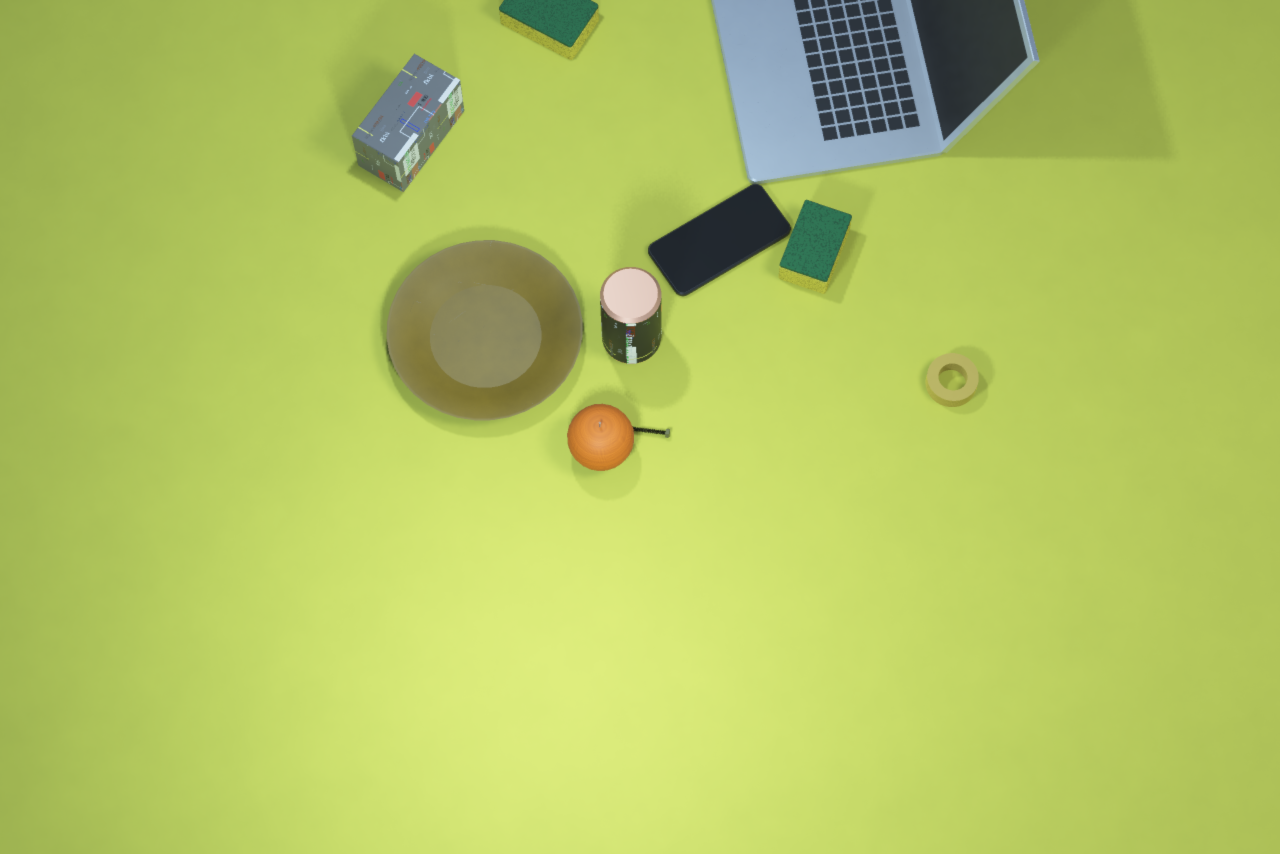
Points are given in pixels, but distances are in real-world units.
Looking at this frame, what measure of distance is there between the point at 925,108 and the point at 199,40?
0.84m

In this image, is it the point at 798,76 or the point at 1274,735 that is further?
the point at 798,76

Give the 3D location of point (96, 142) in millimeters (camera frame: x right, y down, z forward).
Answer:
(-622, -326, 3128)

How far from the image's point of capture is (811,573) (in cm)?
293.7

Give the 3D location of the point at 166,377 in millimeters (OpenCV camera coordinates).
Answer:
(-524, -55, 3023)

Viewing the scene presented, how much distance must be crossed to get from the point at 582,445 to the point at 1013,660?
51.2 centimetres

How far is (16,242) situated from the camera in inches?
121.37

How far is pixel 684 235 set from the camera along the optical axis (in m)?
3.07

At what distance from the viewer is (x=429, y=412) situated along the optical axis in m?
3.01

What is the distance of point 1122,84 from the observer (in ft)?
10.33

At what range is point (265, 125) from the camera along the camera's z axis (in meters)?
3.13

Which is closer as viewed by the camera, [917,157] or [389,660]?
[389,660]

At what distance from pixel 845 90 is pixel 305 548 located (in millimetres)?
810

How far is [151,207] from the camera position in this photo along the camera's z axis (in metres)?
3.10

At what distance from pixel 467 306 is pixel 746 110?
395 millimetres

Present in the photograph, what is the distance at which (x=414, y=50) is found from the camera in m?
3.17

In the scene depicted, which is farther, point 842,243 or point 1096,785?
point 842,243

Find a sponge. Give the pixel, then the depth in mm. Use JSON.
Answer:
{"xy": [815, 246], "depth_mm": 3033}
